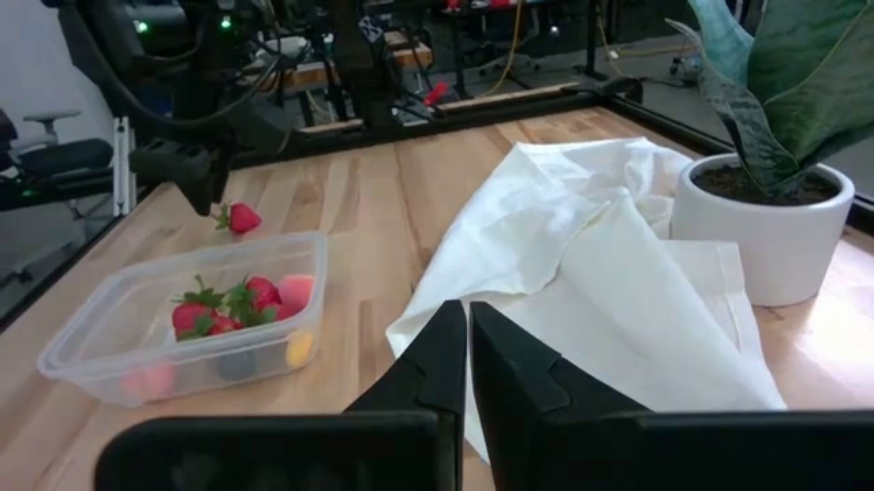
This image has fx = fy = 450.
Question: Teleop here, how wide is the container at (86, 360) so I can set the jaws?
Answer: My estimate is 6.8in.

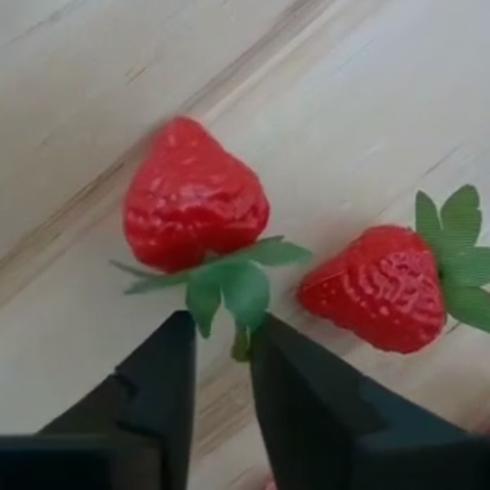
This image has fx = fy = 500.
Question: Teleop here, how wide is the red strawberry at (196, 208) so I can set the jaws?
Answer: My estimate is 1.1in.

